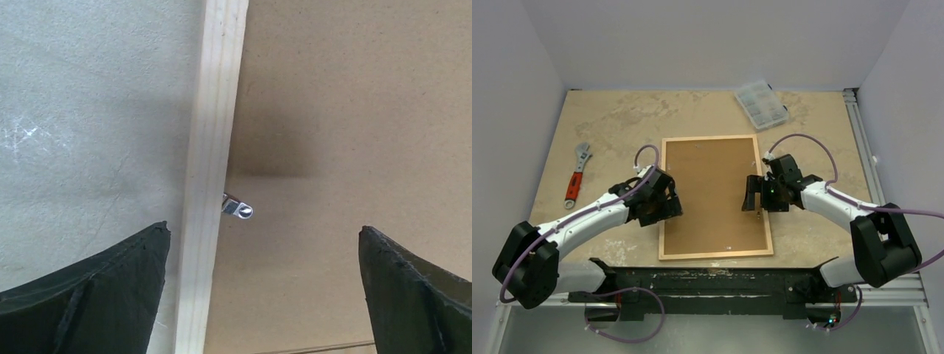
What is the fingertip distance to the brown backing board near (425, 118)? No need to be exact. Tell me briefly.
It's 10 cm.
